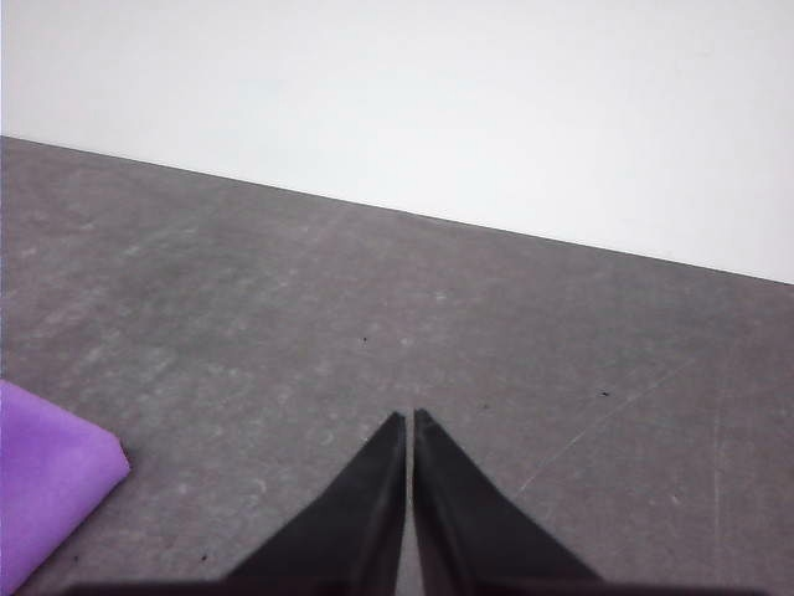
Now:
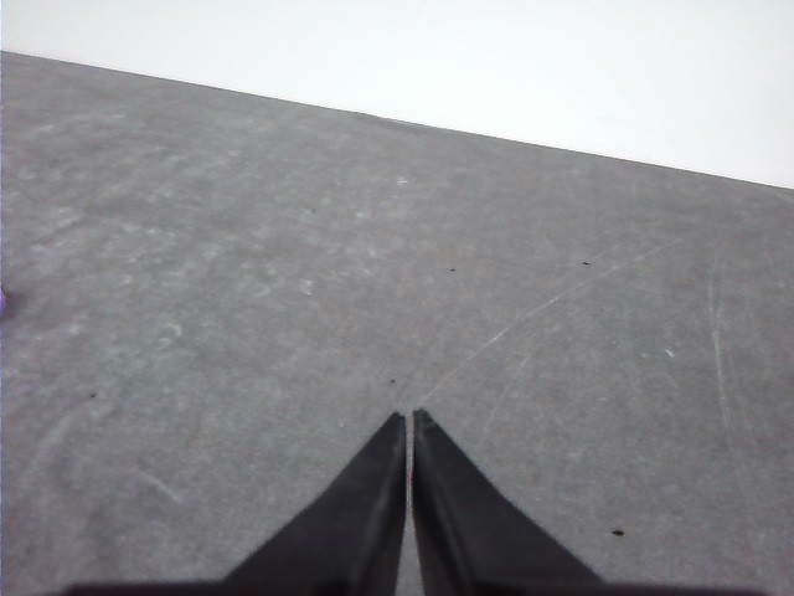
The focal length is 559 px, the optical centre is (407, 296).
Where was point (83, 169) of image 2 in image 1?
[170, 301]
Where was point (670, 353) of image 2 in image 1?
[675, 499]
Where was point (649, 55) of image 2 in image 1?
[669, 168]
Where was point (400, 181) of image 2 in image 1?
[439, 297]
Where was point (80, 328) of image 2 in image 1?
[187, 486]
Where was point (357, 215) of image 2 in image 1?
[403, 342]
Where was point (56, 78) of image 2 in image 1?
[132, 185]
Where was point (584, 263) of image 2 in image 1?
[604, 394]
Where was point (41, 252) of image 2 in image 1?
[146, 402]
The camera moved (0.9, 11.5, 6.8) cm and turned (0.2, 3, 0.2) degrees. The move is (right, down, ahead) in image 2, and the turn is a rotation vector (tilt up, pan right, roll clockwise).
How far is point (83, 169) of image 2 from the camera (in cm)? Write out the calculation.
Match in image 1: (170, 301)
Lens distortion: small
With the camera's turn undone = (170, 301) rotated by (-0.2, -3, -0.2) degrees = (135, 304)
Shift in y = 304 − 169 = 135 px
Pixels from centre = 304 − 296 = 8 px
Depth = (focal length × move down − pixels from centre × move ahead) / shift = (559 × 11.5 − 8 × 6.8) / 135 = (6428.5 − 54.4) / 135 = 6374.1 / 135 = 47.2 cm
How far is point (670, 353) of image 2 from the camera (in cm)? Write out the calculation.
Match in image 1: (675, 499)
Lens distortion: small
With the camera's turn undone = (675, 499) rotated by (-0.2, -3, -0.2) degrees = (641, 496)
Shift in y = 496 − 353 = 143 px
Pixels from centre = 496 − 296 = 200 px
Depth = (focal length × move down − pixels from centre × move ahead) / shift = (559 × 11.5 − 200 × 6.8) / 143 = (6428.5 − 1360) / 143 = 5068.5 / 143 = 35.4 cm
